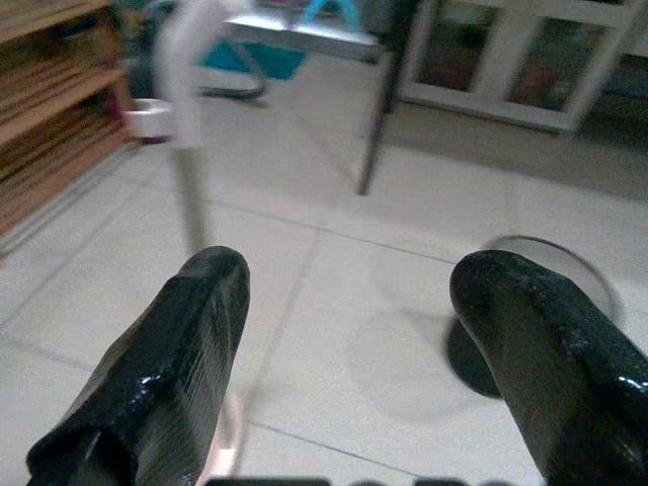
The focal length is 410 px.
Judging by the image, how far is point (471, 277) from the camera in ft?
0.316

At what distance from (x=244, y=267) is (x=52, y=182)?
1196 millimetres

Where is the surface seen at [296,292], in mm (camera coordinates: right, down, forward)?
(-64, 116, 937)

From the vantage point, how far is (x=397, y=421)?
746 mm

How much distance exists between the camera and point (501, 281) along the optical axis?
8.3 centimetres

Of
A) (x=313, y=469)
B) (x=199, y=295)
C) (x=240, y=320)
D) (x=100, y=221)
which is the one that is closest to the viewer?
(x=199, y=295)

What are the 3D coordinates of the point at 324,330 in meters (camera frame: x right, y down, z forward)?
(0.001, 0.190, 0.874)

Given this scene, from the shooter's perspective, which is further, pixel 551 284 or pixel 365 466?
pixel 365 466

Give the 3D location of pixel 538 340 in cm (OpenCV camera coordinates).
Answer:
(3.6, 1.7, 7.0)

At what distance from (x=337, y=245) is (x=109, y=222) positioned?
22.99 inches

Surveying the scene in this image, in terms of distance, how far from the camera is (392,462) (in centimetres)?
70.0

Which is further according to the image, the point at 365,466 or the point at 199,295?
the point at 365,466

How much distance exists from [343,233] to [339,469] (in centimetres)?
55.5

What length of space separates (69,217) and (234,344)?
1152 mm

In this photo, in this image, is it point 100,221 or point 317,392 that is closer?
point 317,392

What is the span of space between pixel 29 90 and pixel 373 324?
3.223 feet

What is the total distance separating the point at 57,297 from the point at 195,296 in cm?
99.9

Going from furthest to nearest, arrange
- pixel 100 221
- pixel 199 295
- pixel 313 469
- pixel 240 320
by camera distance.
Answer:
pixel 100 221
pixel 313 469
pixel 240 320
pixel 199 295

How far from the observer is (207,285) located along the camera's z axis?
0.246 feet

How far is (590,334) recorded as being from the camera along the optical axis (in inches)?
2.46

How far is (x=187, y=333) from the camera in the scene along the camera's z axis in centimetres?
6.4

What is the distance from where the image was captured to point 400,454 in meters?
0.709

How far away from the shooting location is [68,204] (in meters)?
1.083
